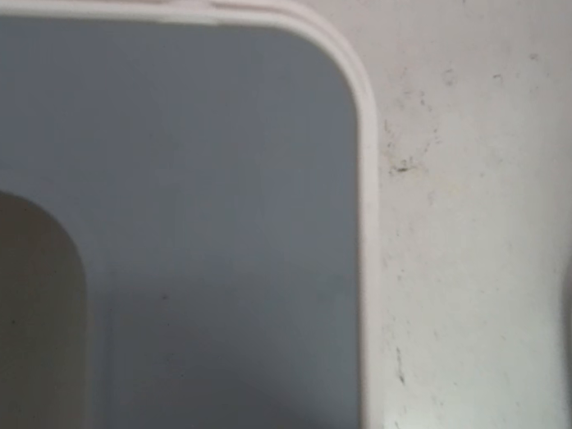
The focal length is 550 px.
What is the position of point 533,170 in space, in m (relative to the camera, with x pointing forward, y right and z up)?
(0.180, 0.072, 0.014)

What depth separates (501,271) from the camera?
175 mm

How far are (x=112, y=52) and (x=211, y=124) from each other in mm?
20

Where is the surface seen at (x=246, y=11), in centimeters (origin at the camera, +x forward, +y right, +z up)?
(9.0, -0.7, 3.2)

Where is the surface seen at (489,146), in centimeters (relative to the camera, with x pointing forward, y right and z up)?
(17.6, 5.9, 2.0)

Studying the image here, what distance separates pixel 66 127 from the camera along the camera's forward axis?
0.273 feet

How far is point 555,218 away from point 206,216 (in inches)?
5.08

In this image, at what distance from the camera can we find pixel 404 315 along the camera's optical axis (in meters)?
0.166

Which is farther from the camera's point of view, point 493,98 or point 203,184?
point 493,98

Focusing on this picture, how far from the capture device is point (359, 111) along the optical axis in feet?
0.316

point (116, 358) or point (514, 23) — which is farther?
point (514, 23)

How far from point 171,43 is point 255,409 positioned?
57 mm

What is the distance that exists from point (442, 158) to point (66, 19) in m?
0.121

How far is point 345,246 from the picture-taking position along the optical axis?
96mm

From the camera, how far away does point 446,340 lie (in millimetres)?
170

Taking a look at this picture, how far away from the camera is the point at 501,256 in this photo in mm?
175

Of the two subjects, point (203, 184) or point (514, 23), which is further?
point (514, 23)

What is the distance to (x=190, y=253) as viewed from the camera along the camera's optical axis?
0.089m

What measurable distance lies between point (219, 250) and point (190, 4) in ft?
0.126

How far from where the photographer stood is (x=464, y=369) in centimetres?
17.1

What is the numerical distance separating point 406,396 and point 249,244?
0.093m
